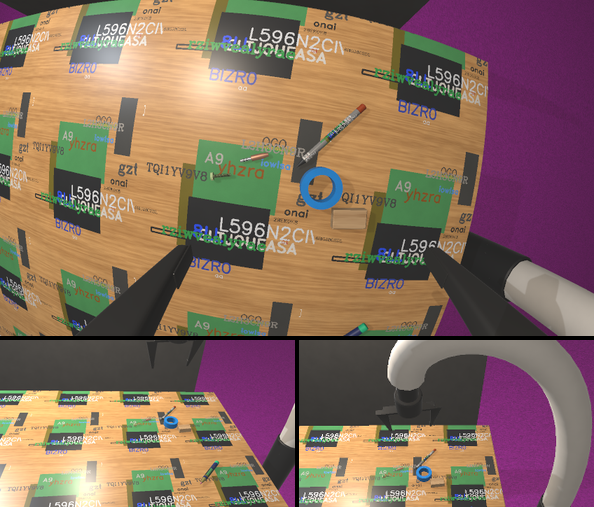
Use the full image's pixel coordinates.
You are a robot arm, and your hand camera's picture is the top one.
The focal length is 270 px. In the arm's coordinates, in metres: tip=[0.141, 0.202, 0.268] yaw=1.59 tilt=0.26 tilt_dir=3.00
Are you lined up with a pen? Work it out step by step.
Pen: at (332, 134)
Spot straight below the gripper: (290, 186)
Error right in the image ≈ 0.047 m
Error up in the image ≈ 0.063 m
Image right, in the arm's axes = (cos(yaw), sin(yaw)) = (cos(1.59), sin(1.59)) = (-0.019, 1.000)
Image up, in the arm's axes = (-sin(yaw), cos(yaw)) = (-1.000, -0.019)
Move = error right × image right + error up × image up = 0.047 × (-0.019, 1.000) + 0.063 × (-1.000, -0.019) = (-0.064, 0.046) m
Goal = tip + move = (0.141, 0.202) + (-0.064, 0.046) = (0.077, 0.248) m
Length of the move = √((-0.064)² + 0.046²) = 0.079 m
Lined up (within 0.02 m)? 0.079 ≥ 0.02, so no
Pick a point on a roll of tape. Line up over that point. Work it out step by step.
Roll of tape: at (333, 194)
Spot straight below the gripper: (290, 186)
Error right in the image ≈ 0.050 m
Error up in the image ≈ -0.007 m
Image right, in the arm's axes = (cos(yaw), sin(yaw)) = (cos(1.59), sin(1.59)) = (-0.019, 1.000)
Image up, in the arm's axes = (-sin(yaw), cos(yaw)) = (-1.000, -0.019)
Move = error right × image right + error up × image up = 0.050 × (-0.019, 1.000) + (-0.007) × (-1.000, -0.019) = (0.006, 0.050) m
Goal = tip + move = (0.141, 0.202) + (0.006, 0.050) = (0.147, 0.252) m
Length of the move = √(0.006² + 0.050²) = 0.050 m
Lined up before moving (within 0.02 m)? 0.050 ≥ 0.02, so no
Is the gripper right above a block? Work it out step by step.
Block: at (348, 218)
Spot straight below the gripper: (290, 186)
Error right in the image ≈ 0.069 m
Error up in the image ≈ -0.035 m
Image right, in the arm's axes = (cos(yaw), sin(yaw)) = (cos(1.59), sin(1.59)) = (-0.019, 1.000)
Image up, in the arm's axes = (-sin(yaw), cos(yaw)) = (-1.000, -0.019)
Move = error right × image right + error up × image up = 0.069 × (-0.019, 1.000) + (-0.035) × (-1.000, -0.019) = (0.034, 0.070) m
Goal = tip + move = (0.141, 0.202) + (0.034, 0.070) = (0.175, 0.272) m
Length of the move = √(0.034² + 0.070²) = 0.078 m
Lined up (within 0.02 m)? 0.078 ≥ 0.02, so no
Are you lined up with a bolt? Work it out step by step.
Bolt: at (218, 175)
Spot straight below the gripper: (290, 186)
Error right in the image ≈ -0.087 m
Error up in the image ≈ 0.011 m
Image right, in the arm's axes = (cos(yaw), sin(yaw)) = (cos(1.59), sin(1.59)) = (-0.019, 1.000)
Image up, in the arm's axes = (-sin(yaw), cos(yaw)) = (-1.000, -0.019)
Move = error right × image right + error up × image up = -0.087 × (-0.019, 1.000) + 0.011 × (-1.000, -0.019) = (-0.009, -0.087) m
Goal = tip + move = (0.141, 0.202) + (-0.009, -0.087) = (0.132, 0.115) m
Length of the move = √((-0.009)² + (-0.087)²) = 0.087 m
Lined up (within 0.02 m)? 0.087 ≥ 0.02, so no
